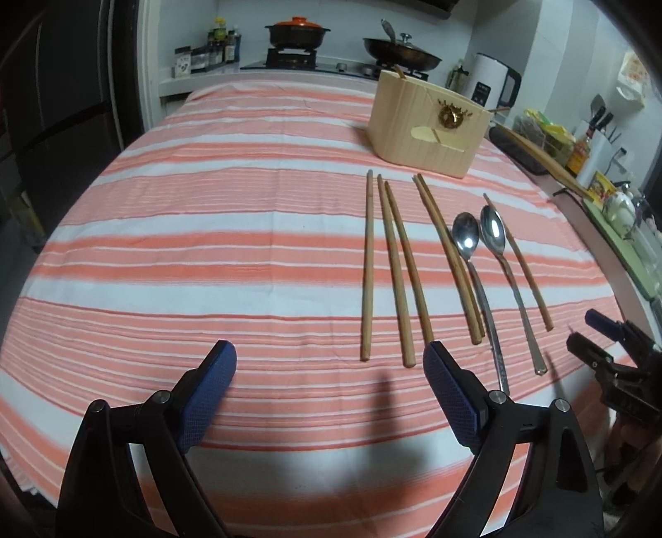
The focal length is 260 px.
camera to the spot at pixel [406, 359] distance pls 14.9 cm
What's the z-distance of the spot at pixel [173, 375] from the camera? 12.1 cm
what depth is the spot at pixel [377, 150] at 33.6 cm
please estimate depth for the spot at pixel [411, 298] 18.4 cm
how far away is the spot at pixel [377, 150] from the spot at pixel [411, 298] 24.9 cm
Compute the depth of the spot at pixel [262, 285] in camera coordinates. 17.2 cm
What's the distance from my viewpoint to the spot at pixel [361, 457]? 10.9 cm
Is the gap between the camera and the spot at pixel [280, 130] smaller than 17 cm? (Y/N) N
